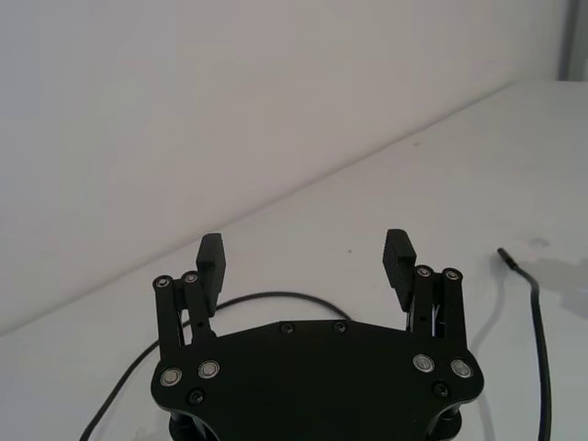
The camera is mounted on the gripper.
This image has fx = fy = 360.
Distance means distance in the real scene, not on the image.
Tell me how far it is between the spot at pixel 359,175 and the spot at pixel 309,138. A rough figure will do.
10 cm
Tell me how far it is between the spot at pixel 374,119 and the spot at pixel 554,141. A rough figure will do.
26 cm
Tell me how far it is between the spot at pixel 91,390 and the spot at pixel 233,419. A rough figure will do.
30 cm
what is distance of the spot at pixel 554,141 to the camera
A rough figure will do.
52 cm
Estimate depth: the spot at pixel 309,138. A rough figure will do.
54 cm
